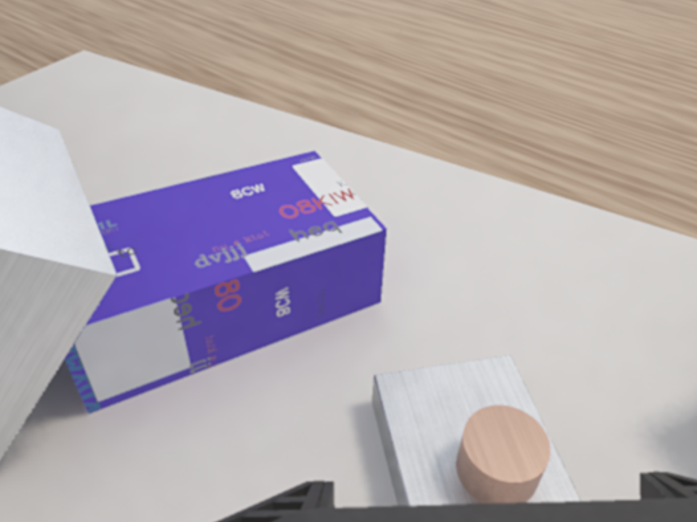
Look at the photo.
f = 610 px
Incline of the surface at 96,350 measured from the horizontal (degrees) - 90°
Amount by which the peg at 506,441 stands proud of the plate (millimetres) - 14 millimetres
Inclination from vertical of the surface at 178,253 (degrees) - 90°
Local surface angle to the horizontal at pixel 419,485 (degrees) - 0°
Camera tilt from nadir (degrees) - 49°
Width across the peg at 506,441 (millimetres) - 24 millimetres
